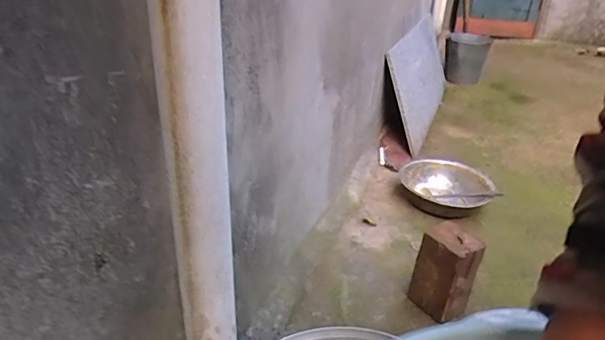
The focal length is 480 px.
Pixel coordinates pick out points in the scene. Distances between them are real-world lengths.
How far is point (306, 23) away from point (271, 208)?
0.399 meters

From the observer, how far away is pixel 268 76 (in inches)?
34.51

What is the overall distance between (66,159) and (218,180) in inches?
6.68

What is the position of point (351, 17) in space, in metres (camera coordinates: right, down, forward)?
(0.139, -0.433, 1.364)

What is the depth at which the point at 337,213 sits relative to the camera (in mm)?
1548

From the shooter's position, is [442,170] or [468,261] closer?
[468,261]

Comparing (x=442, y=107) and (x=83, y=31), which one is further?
(x=442, y=107)

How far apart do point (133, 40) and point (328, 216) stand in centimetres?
105.2

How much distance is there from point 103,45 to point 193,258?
281mm

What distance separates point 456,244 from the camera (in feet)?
3.670

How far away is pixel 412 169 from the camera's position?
178.7 cm

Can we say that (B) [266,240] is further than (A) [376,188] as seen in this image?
No

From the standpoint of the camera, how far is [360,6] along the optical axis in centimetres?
144.5

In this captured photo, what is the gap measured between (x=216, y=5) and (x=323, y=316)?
0.834 metres

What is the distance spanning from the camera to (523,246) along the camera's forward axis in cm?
143.2

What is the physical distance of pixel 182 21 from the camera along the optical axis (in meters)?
0.476

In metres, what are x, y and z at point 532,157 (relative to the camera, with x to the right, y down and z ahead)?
(1.010, -0.057, 2.072)

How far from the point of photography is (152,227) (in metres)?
0.619

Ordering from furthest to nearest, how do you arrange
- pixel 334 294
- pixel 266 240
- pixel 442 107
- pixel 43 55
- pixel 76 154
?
1. pixel 442 107
2. pixel 334 294
3. pixel 266 240
4. pixel 76 154
5. pixel 43 55

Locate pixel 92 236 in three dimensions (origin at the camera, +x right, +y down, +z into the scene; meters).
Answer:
(-0.223, 0.071, 0.515)

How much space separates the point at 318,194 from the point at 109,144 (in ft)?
2.997

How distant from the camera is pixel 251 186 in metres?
0.897

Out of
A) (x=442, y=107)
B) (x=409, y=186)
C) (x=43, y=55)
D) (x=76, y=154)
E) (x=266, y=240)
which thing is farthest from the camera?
(x=442, y=107)
